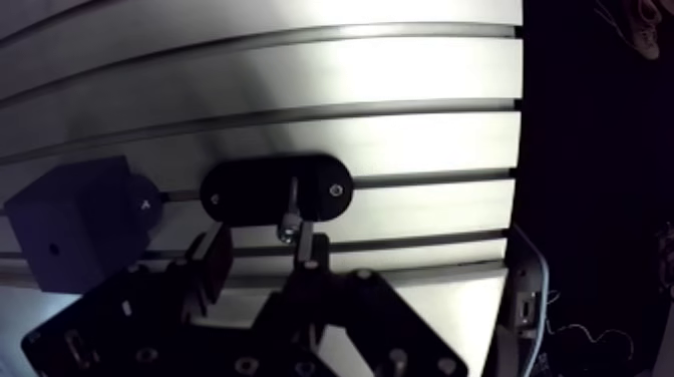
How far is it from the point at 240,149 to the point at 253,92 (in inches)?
1.57

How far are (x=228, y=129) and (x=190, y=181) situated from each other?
4.9 centimetres

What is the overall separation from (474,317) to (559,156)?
1.208 metres

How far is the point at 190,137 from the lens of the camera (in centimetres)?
24.5

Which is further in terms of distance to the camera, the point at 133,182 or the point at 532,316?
the point at 532,316

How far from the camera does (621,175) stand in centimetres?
125.4

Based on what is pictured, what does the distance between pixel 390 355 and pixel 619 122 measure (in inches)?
61.78

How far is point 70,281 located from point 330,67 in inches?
8.86

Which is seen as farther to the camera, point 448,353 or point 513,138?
point 513,138

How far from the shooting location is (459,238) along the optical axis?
28.3cm

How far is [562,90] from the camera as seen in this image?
1.134 meters

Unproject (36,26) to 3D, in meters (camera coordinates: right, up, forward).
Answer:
(-0.230, 0.134, 0.210)

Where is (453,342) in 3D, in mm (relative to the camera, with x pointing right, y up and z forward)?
(106, -125, 308)

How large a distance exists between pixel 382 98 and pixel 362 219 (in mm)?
86

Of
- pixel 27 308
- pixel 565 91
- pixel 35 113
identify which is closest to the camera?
pixel 35 113

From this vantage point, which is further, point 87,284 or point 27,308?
point 27,308

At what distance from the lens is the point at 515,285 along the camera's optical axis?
288 millimetres

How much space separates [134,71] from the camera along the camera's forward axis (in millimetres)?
225

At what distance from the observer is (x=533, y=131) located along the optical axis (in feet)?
3.937

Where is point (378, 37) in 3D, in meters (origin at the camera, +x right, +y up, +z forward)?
(0.028, 0.098, 0.218)

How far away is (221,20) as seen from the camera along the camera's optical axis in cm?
21.2

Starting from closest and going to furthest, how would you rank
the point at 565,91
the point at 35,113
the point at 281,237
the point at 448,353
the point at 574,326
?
the point at 448,353 < the point at 281,237 < the point at 35,113 < the point at 565,91 < the point at 574,326

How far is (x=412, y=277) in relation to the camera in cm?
28.5
